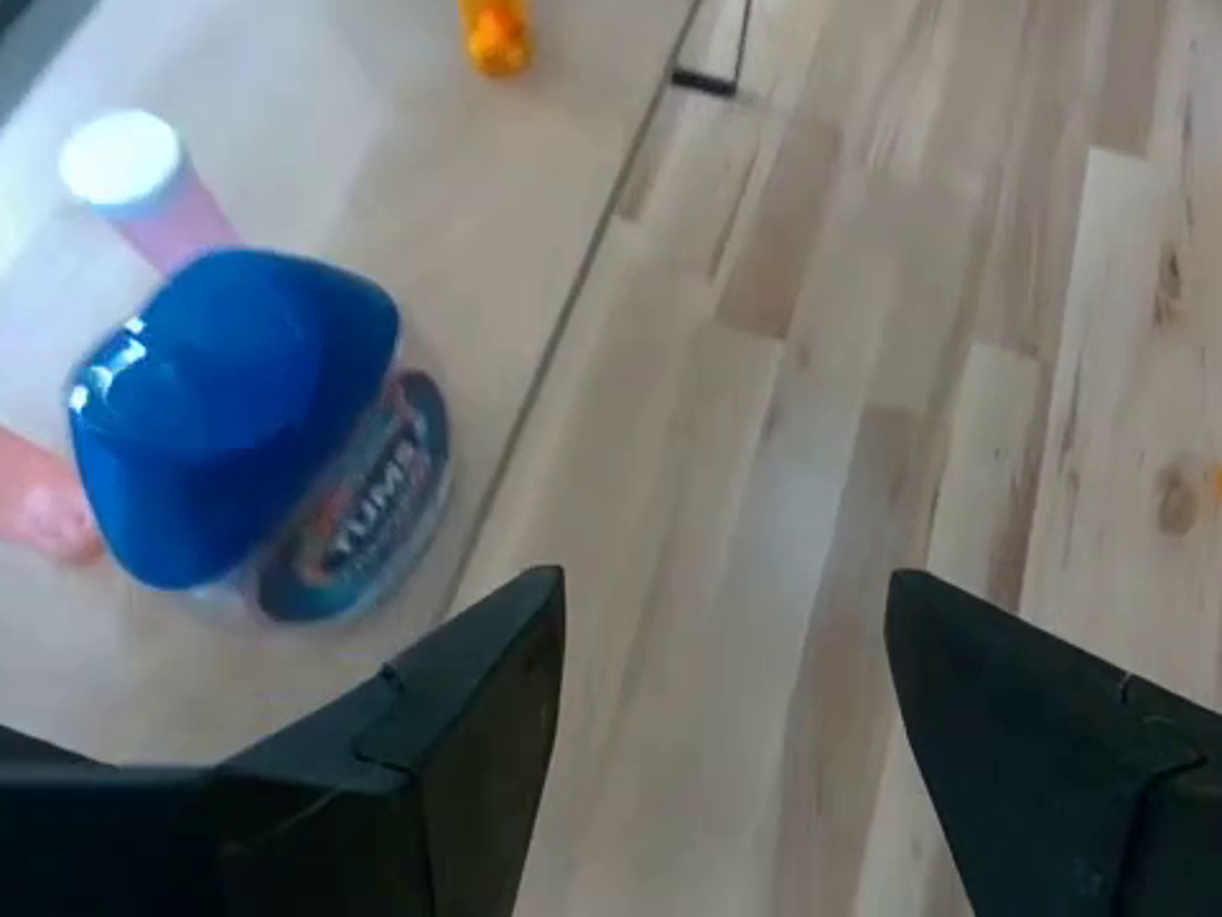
Q: If a level laser beam moves upward across the image from its bottom, which of the pink vial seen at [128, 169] or the blue bottle seen at [263, 441] does it cross first?
A: the blue bottle
Q: Printing this photo line by line beginning at the top, would the blue bottle seen at [263, 441] start printing earlier than the pink vial?
A: no
